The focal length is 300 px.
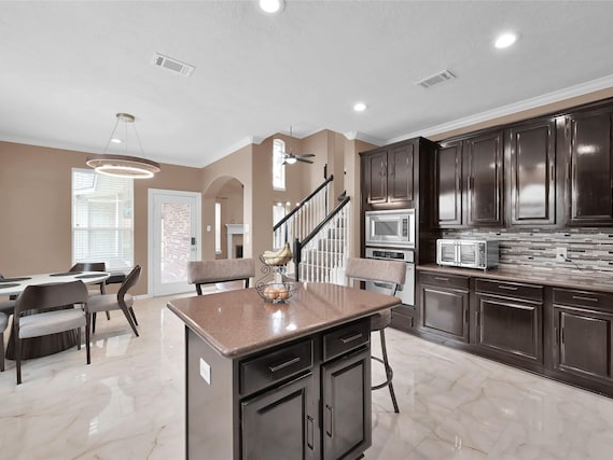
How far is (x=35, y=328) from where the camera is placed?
109 inches

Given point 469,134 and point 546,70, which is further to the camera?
point 469,134

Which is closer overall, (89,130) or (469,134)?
(469,134)

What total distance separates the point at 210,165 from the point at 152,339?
3575 millimetres

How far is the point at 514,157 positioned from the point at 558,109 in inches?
23.9

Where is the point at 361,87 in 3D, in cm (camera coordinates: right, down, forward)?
(54, -140, 291)

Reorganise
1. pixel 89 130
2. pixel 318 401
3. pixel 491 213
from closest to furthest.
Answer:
pixel 318 401 → pixel 491 213 → pixel 89 130

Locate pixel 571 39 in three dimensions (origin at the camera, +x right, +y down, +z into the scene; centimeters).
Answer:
(194, -140, 215)

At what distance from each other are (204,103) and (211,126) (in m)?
0.78

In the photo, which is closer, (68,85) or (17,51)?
(17,51)

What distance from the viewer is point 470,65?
2.50m

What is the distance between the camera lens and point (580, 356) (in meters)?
2.49

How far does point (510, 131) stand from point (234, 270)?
10.4ft

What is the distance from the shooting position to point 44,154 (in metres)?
4.76

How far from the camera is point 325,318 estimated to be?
1424 mm

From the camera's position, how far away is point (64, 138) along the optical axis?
463 centimetres

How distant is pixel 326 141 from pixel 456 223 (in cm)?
439

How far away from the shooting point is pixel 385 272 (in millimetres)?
2225

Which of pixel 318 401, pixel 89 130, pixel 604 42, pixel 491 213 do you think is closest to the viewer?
pixel 318 401

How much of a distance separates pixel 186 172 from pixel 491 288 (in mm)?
5726

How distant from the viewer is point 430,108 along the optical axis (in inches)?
134

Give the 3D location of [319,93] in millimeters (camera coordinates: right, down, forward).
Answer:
(132, -1398, 3017)

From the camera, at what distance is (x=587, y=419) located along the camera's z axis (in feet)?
6.95
